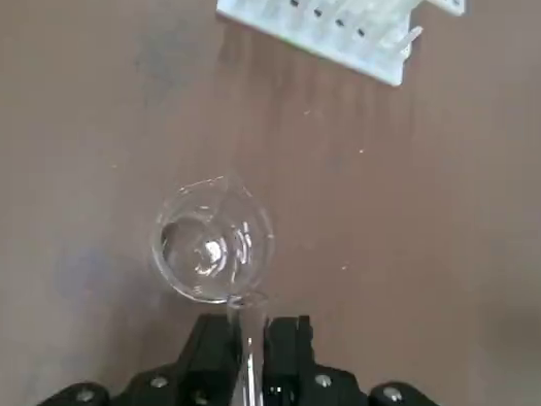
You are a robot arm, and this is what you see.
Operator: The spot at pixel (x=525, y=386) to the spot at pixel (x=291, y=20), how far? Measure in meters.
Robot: 0.480 m.
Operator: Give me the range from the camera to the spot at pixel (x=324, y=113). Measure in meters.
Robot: 0.418 m.
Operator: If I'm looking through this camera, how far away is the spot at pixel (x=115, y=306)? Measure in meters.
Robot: 0.314 m.
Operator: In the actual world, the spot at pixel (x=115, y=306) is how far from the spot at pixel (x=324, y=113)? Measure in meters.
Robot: 0.270 m.
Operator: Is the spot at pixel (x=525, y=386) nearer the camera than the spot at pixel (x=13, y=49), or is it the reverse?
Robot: The spot at pixel (x=13, y=49).
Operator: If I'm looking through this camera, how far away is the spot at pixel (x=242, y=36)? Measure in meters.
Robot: 0.404 m.
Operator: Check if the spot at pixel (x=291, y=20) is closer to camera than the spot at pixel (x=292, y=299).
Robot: No.
